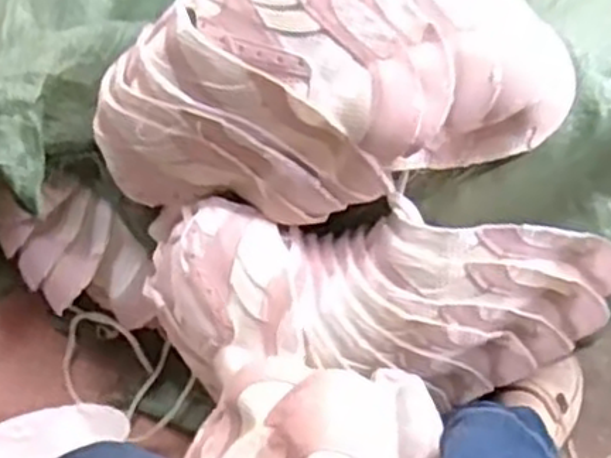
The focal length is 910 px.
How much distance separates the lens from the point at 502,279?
733 millimetres

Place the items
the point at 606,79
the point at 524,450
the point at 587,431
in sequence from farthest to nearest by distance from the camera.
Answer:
the point at 587,431, the point at 606,79, the point at 524,450

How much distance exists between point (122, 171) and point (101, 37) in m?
0.14

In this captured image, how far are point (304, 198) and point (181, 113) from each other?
0.12m

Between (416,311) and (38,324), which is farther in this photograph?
(38,324)

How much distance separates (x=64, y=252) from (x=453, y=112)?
39.3cm

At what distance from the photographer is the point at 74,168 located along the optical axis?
2.832 ft

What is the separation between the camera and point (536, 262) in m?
0.73

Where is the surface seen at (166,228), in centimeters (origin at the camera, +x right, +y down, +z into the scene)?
(-12.5, 0.0, 82.2)

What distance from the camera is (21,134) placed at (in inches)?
30.86

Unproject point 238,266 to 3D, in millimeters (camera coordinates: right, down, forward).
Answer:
(-54, 31, 736)

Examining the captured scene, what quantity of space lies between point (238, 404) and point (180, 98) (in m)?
0.28

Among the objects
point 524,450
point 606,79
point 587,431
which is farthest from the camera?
point 587,431

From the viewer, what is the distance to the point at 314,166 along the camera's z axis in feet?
2.40

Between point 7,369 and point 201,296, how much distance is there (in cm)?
33.1

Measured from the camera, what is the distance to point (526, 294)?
0.75m

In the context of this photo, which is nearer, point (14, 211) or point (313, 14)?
point (313, 14)

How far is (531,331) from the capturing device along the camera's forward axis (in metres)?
0.76

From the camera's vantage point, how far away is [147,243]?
845 mm

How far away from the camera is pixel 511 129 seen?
753 millimetres

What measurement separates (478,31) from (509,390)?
0.33 m

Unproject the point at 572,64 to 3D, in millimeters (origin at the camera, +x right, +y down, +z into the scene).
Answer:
(224, -137, 786)

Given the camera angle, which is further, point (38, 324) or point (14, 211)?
point (38, 324)
